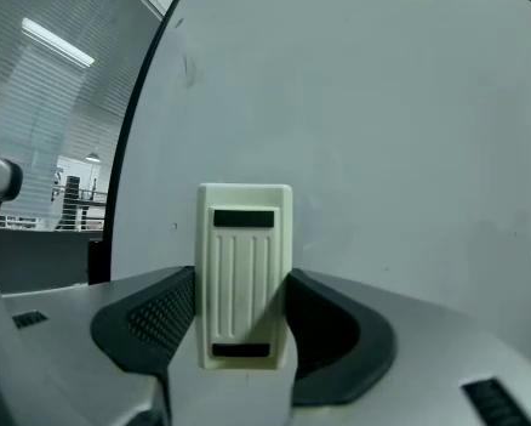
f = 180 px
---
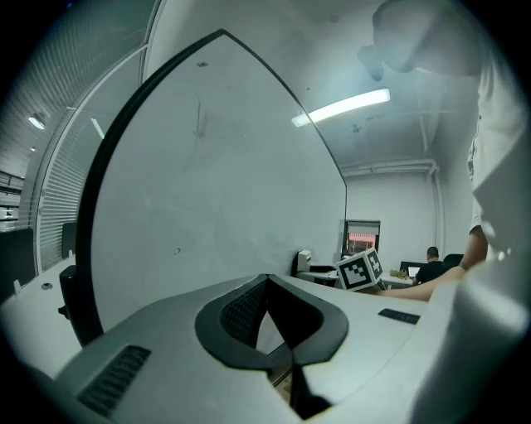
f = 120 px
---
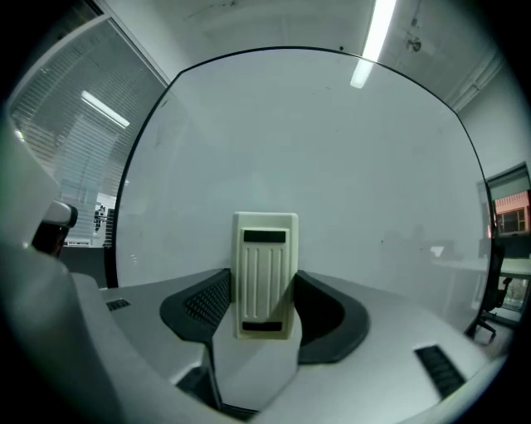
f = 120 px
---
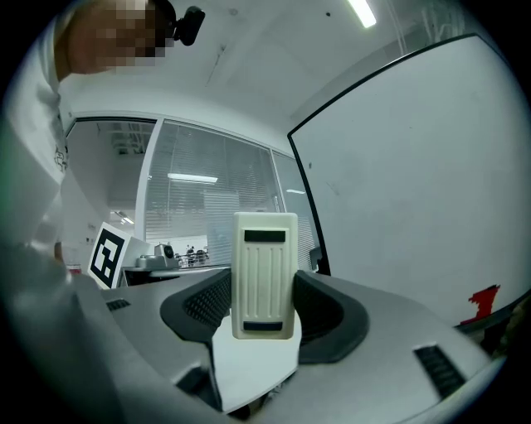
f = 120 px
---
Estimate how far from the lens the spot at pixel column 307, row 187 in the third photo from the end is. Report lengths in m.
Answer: Roughly 0.38 metres.
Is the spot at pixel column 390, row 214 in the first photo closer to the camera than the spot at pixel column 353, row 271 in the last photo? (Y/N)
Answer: Y.
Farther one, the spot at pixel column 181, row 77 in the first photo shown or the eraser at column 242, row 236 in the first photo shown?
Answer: The spot at pixel column 181, row 77 in the first photo shown.
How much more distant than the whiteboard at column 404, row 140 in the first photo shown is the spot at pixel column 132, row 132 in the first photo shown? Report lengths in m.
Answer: Roughly 0.07 metres.
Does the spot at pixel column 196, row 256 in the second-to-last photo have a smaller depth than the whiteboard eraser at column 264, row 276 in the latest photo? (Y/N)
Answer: N.
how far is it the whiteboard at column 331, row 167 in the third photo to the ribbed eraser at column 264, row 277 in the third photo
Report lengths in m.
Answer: Roughly 0.13 metres.
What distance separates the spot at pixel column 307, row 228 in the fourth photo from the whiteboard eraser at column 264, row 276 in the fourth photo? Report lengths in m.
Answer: Roughly 1.54 metres.
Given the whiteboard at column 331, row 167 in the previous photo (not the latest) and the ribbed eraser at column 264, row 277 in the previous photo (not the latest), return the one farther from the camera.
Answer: The whiteboard.
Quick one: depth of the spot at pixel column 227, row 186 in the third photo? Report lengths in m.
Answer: Roughly 0.14 metres.
